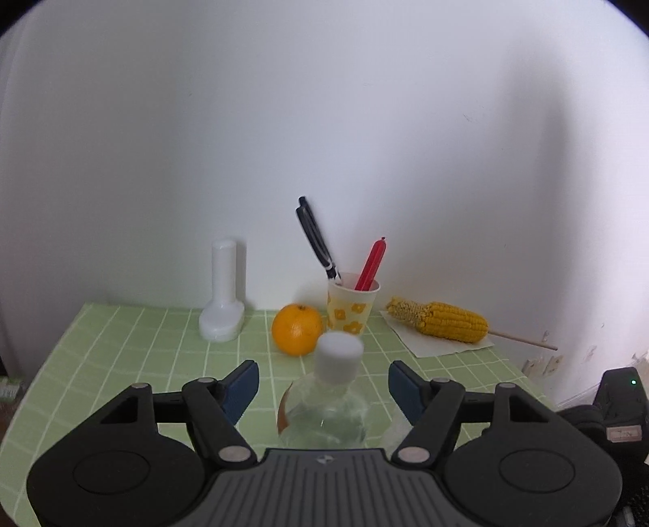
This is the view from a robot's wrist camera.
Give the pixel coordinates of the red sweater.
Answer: can't see any red sweater
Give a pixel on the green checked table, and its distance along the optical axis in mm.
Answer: (134,357), 285 millimeters
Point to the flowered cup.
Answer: (352,304)
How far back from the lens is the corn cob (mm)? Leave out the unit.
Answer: 425
